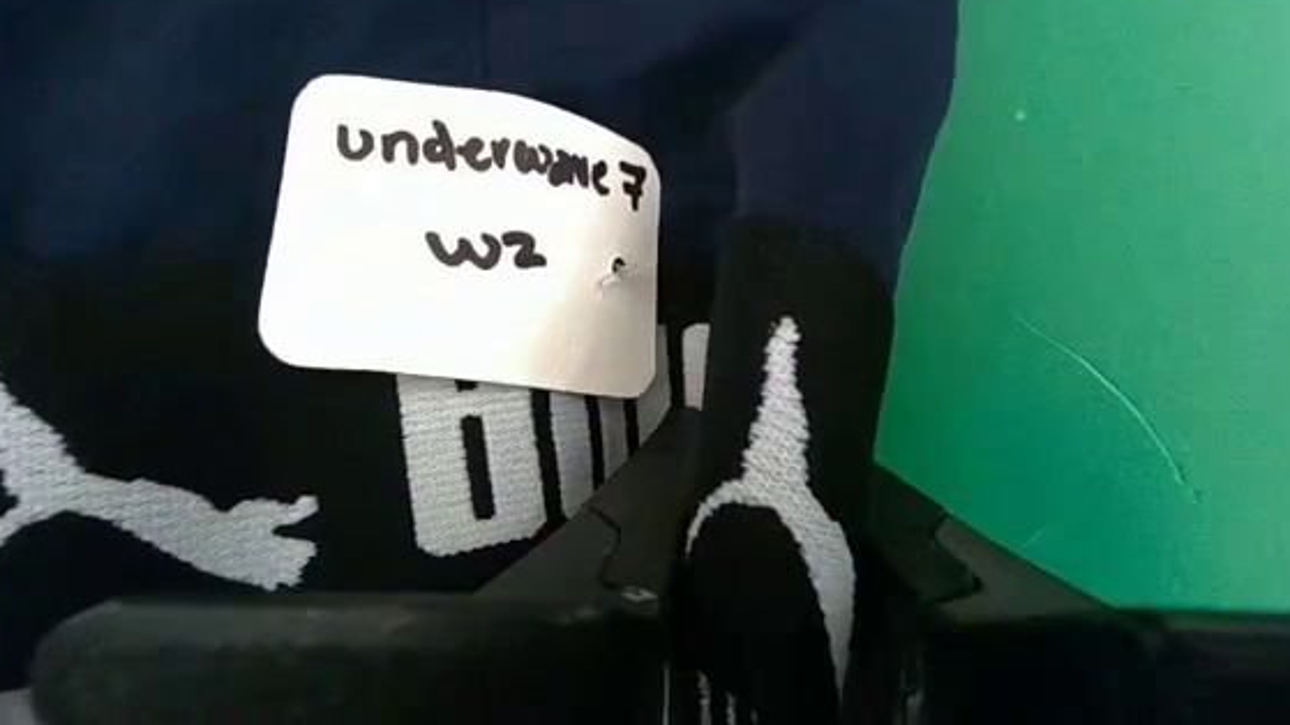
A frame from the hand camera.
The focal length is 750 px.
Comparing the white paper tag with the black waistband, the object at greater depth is the white paper tag.
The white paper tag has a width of 52 millimeters.
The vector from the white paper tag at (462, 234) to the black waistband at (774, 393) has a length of 54 millimeters.
